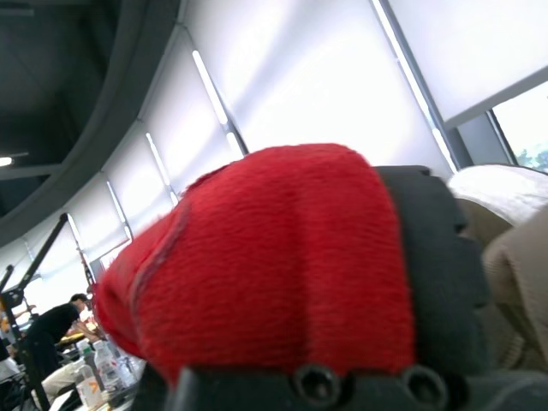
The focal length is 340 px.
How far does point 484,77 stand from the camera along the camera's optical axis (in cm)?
127.8

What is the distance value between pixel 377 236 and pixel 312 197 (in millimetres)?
15

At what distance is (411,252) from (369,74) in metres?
1.717

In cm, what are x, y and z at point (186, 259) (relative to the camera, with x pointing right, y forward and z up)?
(-1.7, 6.3, -1.0)

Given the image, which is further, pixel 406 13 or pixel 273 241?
pixel 406 13

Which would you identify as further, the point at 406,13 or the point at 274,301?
the point at 406,13

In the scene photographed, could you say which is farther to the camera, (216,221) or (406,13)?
(406,13)

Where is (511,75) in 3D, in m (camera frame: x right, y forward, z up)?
(0.872, 1.217, 0.479)

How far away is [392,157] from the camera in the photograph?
163.6 centimetres

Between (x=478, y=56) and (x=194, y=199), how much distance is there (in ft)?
5.098

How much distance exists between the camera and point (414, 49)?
142.3 centimetres

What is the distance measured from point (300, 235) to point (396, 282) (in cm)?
2.0

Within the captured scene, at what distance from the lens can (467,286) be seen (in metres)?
0.072

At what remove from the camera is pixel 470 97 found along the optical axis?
1.331 m

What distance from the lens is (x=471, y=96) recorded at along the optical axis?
1.327 metres

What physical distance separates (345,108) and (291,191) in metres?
1.780

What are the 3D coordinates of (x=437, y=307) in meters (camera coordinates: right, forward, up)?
(0.033, 0.068, -0.021)

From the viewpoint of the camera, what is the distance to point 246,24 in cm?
200.1

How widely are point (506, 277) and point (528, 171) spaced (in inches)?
3.95

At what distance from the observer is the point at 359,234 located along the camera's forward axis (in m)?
0.065

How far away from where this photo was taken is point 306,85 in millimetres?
1848
